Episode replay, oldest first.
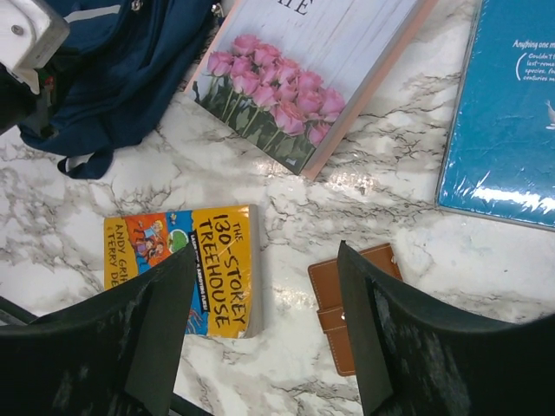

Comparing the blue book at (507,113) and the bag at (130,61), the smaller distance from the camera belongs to the blue book.
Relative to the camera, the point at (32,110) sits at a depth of 27 centimeters.
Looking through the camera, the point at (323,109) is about 29 centimeters away.
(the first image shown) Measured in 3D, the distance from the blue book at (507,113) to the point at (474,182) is 6 centimeters.
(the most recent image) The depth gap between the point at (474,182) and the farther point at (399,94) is 4 centimeters.
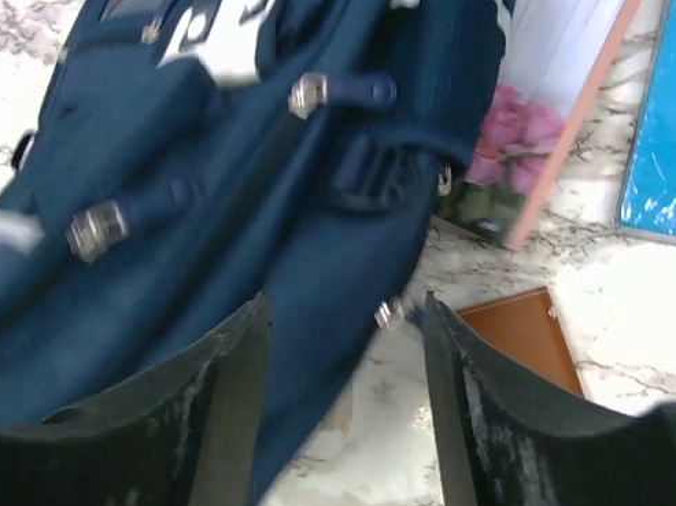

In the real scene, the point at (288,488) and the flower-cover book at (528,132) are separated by 29 centimeters, point to point.
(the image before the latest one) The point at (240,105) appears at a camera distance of 31 centimeters.
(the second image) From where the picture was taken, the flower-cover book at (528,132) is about 28 centimeters away.
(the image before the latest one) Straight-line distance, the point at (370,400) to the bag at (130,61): 36 centimeters.
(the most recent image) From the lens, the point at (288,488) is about 38 centimeters away.
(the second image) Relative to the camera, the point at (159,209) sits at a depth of 20 centimeters.
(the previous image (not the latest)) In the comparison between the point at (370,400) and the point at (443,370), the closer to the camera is the point at (443,370).
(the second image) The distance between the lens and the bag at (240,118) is 22 centimeters.
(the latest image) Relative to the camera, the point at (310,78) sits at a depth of 22 centimeters.
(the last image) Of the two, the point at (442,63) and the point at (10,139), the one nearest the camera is the point at (442,63).
